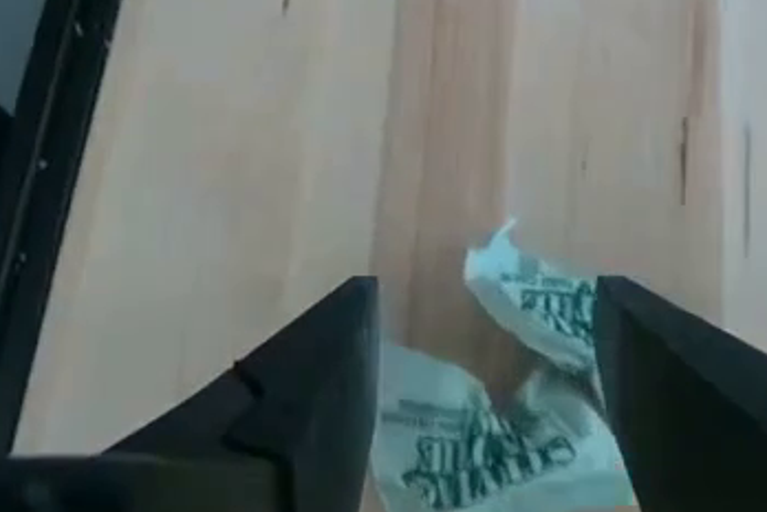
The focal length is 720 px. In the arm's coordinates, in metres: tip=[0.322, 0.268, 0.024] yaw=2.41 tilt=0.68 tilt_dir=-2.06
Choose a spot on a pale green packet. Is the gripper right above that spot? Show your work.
Pale green packet: pixel (485, 473)
Spot straight below the gripper: (515, 329)
Gap right in the image ~ -0.006 m
Gap up in the image ~ -0.024 m
Image right, in the arm's axes = (cos(yaw), sin(yaw)) = (cos(2.41), sin(2.41)) = (-0.744, 0.668)
Image up, in the arm's axes = (-sin(yaw), cos(yaw)) = (-0.668, -0.744)
Move = gap right * image right + gap up * image up = -0.006 * (-0.744, 0.668) + (-0.024) * (-0.668, -0.744) = (0.020, 0.014) m
Goal = tip + move = (0.322, 0.268) + (0.020, 0.014) = (0.342, 0.282) m
Distance to move = sqrt(0.020**2 + 0.014**2) = 0.024 m
Lined up (within 0.02 m)? 0.024 >= 0.02, so no
